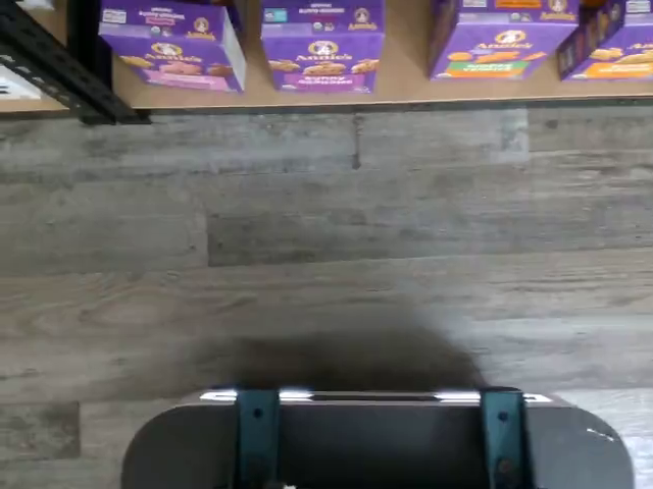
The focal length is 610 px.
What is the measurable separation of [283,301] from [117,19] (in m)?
0.448

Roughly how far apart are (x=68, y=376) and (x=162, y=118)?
42.0 cm

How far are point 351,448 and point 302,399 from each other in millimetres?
68

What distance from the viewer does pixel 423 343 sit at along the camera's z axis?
94.0 centimetres

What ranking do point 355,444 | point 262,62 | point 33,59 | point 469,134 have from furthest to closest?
point 469,134, point 262,62, point 33,59, point 355,444

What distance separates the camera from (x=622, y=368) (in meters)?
0.940

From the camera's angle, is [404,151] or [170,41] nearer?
[170,41]

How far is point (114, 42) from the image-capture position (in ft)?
2.330

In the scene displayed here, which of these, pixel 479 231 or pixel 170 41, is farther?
pixel 479 231

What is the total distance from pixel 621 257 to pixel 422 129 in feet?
1.188

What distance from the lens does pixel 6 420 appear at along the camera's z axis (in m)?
0.935

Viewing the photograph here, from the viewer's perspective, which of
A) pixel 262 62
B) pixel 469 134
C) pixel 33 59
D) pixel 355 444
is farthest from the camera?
pixel 469 134

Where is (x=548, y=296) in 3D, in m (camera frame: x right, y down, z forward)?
(0.326, 0.063, 0.945)

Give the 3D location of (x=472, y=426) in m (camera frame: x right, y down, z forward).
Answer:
(0.135, 0.167, 0.605)

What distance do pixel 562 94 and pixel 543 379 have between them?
42.4 cm

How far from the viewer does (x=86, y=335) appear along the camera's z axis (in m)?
0.943

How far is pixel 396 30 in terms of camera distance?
2.947 ft

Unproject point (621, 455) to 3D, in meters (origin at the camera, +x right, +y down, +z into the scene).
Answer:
(0.287, 0.201, 0.621)

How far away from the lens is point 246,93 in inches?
35.16

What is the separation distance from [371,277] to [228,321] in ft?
0.758

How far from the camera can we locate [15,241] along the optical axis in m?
0.951

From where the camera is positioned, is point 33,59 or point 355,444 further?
point 33,59

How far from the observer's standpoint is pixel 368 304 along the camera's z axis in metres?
0.943
